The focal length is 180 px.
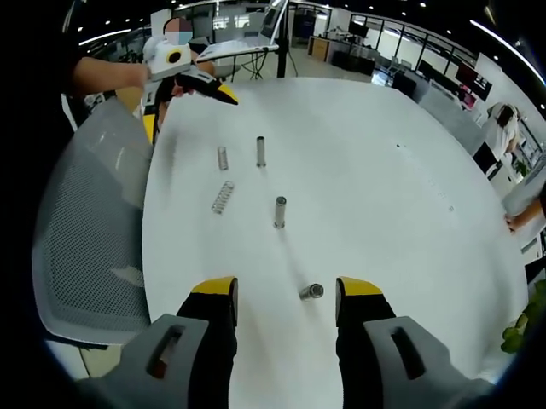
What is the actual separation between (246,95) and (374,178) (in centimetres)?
43.9

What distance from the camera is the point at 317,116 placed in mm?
427

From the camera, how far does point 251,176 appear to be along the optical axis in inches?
11.49

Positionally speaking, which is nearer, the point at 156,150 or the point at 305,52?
the point at 156,150

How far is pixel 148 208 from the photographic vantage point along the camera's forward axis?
243 mm

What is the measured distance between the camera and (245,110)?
0.42 metres

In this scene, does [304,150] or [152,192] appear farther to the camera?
[304,150]

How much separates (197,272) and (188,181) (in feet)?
0.52

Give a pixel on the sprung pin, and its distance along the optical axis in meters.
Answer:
[311,290], 0.150 meters

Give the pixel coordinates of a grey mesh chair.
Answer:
(93,222)

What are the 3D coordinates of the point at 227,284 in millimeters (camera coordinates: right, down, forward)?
(-30, 47, 93)

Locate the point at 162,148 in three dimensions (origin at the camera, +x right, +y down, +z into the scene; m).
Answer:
(-0.263, -0.117, 0.328)

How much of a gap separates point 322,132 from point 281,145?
110 millimetres

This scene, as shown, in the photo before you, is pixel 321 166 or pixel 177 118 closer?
pixel 321 166

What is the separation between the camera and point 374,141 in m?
0.39

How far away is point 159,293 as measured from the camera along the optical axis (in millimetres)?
173

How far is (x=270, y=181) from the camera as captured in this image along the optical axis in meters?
0.29

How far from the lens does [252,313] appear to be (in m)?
0.18

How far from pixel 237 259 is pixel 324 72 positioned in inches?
166.80
